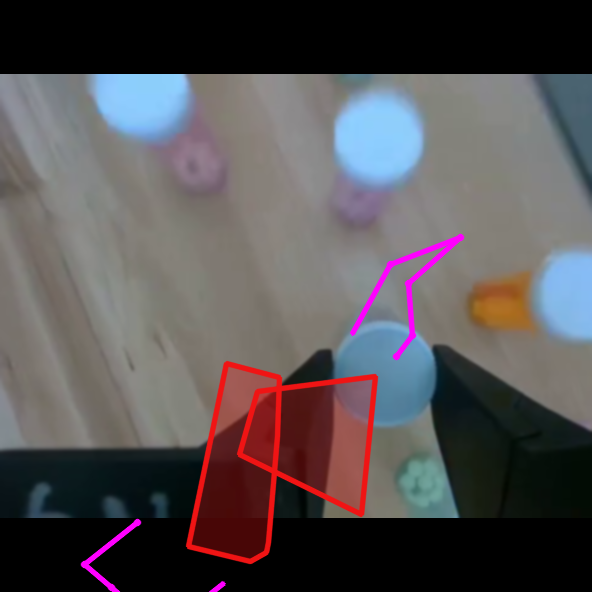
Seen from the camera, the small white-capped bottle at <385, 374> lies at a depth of 9.4cm.
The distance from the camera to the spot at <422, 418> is 16.8cm.
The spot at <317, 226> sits 17.8cm from the camera.
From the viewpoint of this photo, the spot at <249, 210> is 18.0cm away.
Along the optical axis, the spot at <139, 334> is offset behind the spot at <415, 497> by 16.7cm.
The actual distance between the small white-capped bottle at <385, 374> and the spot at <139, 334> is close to 27.3cm.
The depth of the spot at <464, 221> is 17.6cm.
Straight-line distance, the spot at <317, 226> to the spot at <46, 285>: 25.8cm.
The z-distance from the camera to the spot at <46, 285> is 33.3cm.
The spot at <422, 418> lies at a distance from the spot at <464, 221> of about 9.1cm.
